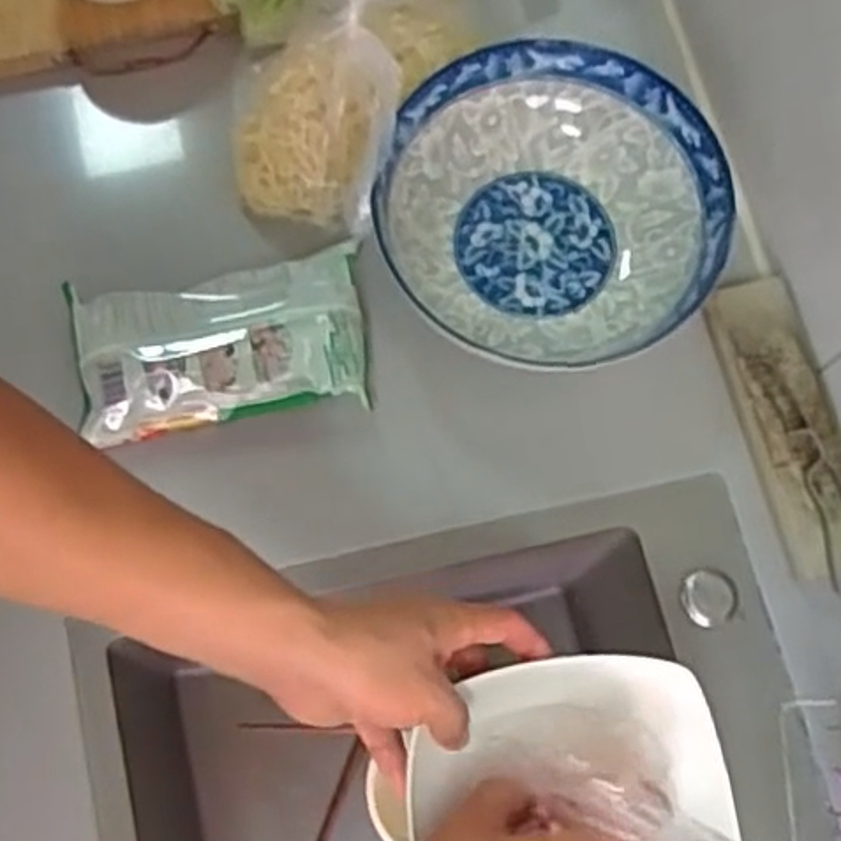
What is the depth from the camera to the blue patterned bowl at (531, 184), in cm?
69.8
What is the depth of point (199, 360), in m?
0.666
